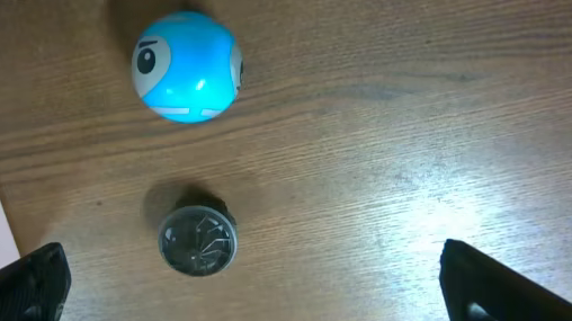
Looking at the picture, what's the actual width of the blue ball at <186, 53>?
5.7 centimeters
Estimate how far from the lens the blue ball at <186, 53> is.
17.7 centimeters
